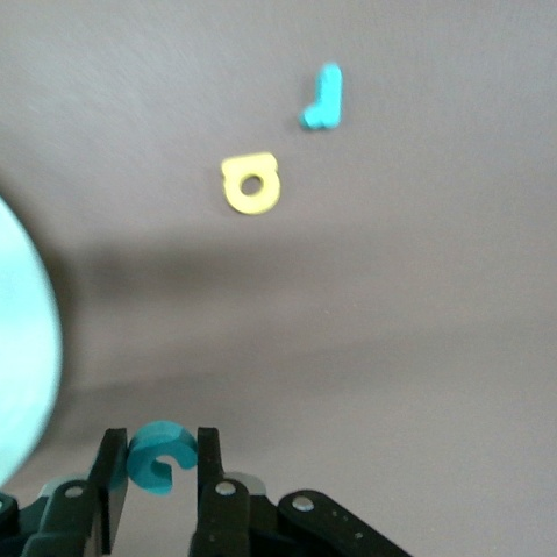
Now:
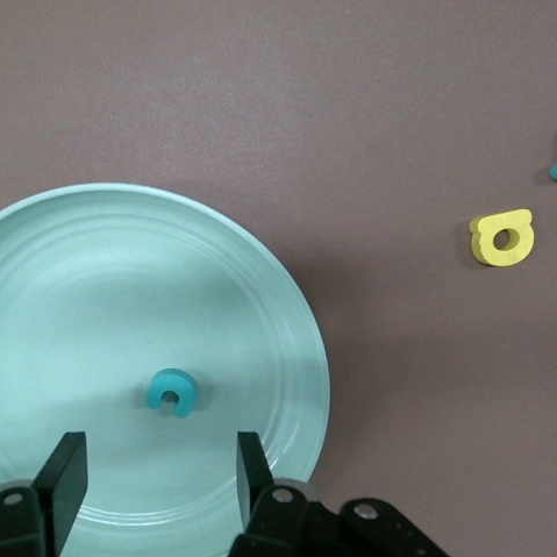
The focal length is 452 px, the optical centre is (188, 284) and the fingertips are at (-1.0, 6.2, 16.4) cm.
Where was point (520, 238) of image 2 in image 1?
[265, 185]
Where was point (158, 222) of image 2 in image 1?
out of view
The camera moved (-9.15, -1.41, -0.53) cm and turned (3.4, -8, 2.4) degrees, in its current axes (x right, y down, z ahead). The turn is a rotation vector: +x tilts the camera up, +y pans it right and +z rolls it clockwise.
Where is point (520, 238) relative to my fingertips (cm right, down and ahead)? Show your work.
Same point in image 1: (265, 185)
Lens distortion: small
With the camera's turn undone = (265, 185) rotated by (-3.4, 8, -2.4) degrees = (327, 205)
Shift in x = 327 - 520 = -193 px
Pixels from centre = 327 - 188 = 139 px
Depth = (focal length × move right - pixels from centre × move ahead) / shift = (452 × (-9.15) - 139 × (-0.53)) / (-193) = (-4135.8 - (-73.67)) / (-193) = -4062.13 / (-193) = 21.0 cm
Right of the camera ≈ 15.6 cm
Down from the camera ≈ -2.2 cm
Offset = (right, down, depth) - fingertips = (15.6, -2.2, 21.0) - (-1.0, 6.2, 16.4) = (16.6, -8.4, 4.6) cm
Would closing now pinch that exact spot? no
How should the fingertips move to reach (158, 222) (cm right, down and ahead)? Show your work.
Same point in image 1: out of view, so can't triangulate
Depth ≈ 20.7 cm
Right of the camera = (x - centre x) × depth / focal length = (158 - 188) × 20.7 / 452 = -1.4 cm
Down from the camera = (y - centre y) × depth / focal length = (222 - 284) × 20.7 / 452 = -2.8 cm
Offset = (right, down, depth) - fingertips = (-1.4, -2.8, 20.7) - (-1.0, 6.2, 16.4) = (-0.4, -9.0, 4.3) cm
Would closing now pinch that exact spot? no
